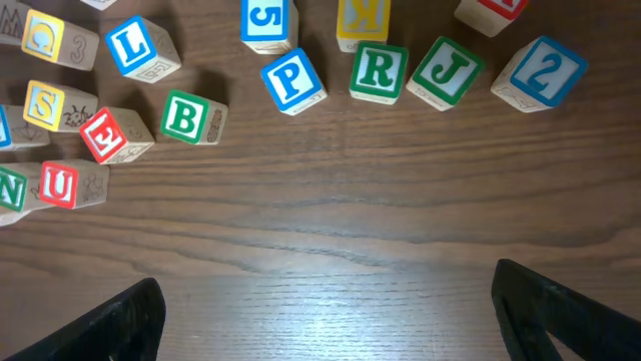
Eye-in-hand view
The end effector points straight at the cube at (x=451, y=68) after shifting 7.5 centimeters right and 5.2 centimeters up.
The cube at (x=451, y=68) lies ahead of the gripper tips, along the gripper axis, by 12.2 centimeters.
